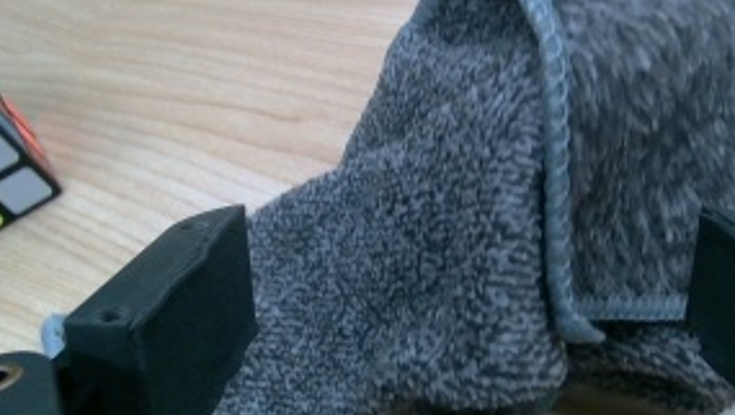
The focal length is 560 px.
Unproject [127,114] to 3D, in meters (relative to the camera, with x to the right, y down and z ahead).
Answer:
(-0.098, -0.038, 0.242)

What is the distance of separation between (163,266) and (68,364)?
1.6 cm

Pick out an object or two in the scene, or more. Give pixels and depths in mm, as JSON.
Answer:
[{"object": "cloth", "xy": [550, 212], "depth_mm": 95}]

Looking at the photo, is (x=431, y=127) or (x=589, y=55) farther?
(x=431, y=127)

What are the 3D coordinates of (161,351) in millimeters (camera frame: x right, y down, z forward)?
(-24, 17, 69)

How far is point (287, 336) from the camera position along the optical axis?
0.14 metres

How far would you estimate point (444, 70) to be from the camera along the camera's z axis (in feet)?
0.44

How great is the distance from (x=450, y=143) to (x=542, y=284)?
0.03m

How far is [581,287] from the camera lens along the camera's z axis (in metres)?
0.11

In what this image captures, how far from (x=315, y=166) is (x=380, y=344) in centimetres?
9.4

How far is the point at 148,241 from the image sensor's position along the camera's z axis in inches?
7.80

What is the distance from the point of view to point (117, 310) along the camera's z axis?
0.07 m

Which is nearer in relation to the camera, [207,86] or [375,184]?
[375,184]

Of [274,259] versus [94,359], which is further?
[274,259]

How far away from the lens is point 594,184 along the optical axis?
104mm

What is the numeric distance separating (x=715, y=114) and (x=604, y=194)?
0.03 metres

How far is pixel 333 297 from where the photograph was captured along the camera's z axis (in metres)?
0.14

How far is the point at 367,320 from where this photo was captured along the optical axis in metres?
0.13
